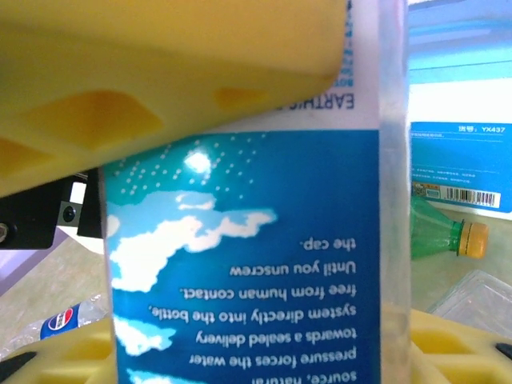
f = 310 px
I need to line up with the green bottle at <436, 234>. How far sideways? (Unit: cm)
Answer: 15 cm right.
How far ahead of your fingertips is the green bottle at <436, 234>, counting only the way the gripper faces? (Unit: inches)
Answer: 6 in.
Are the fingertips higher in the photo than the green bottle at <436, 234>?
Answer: No.
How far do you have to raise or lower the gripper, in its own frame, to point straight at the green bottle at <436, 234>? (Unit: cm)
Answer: 7 cm down.
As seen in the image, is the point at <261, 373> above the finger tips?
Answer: No.
